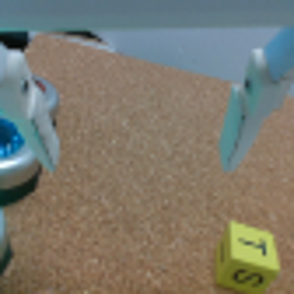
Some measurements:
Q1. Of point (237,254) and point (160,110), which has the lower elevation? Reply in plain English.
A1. Point (160,110) is lower.

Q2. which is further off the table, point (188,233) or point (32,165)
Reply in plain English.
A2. It's point (32,165).

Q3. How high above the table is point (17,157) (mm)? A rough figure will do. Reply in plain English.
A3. It's 38 mm up.

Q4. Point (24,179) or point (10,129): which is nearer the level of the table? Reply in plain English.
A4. It's point (24,179).

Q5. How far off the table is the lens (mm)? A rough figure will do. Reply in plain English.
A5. It's 232 mm up.

